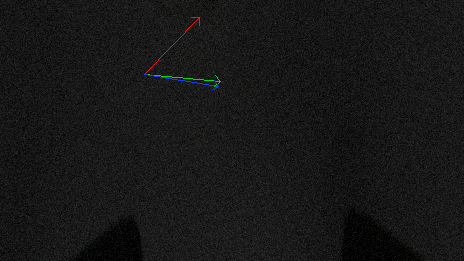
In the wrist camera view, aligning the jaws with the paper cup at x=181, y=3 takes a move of 5.1 centimeters to the left and 5.4 centimeters up.
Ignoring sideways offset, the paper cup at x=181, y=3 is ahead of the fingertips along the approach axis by 29.5 centimeters.
